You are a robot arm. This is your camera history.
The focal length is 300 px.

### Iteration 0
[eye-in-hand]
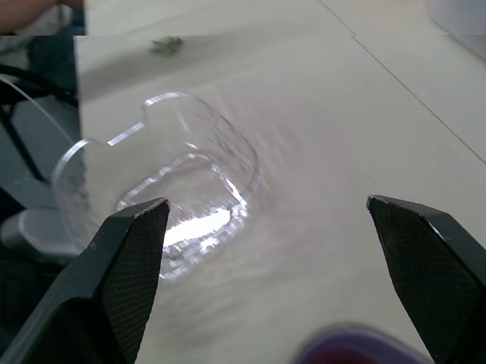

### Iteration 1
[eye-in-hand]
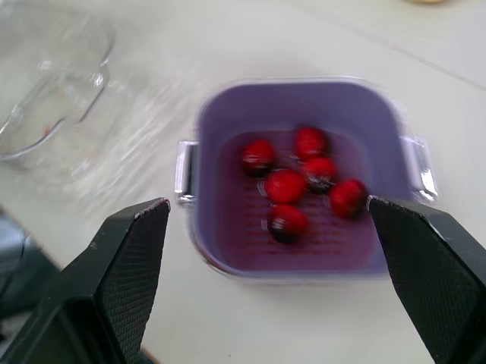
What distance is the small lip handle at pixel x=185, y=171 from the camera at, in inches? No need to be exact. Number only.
8
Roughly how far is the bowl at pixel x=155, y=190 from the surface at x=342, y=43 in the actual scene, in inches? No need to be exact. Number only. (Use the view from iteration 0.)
13
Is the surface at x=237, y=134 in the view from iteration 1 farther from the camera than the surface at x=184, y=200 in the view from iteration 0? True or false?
false
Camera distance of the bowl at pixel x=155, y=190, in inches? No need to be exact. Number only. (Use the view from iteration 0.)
13
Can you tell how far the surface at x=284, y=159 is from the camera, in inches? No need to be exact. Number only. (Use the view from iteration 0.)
13
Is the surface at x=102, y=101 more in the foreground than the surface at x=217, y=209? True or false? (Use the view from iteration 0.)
false
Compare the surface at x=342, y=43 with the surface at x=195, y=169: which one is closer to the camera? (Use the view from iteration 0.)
surface at x=195, y=169
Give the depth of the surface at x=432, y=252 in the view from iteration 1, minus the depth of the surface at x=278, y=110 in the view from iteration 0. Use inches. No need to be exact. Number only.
-12
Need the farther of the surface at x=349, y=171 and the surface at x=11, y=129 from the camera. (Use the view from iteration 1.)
surface at x=11, y=129
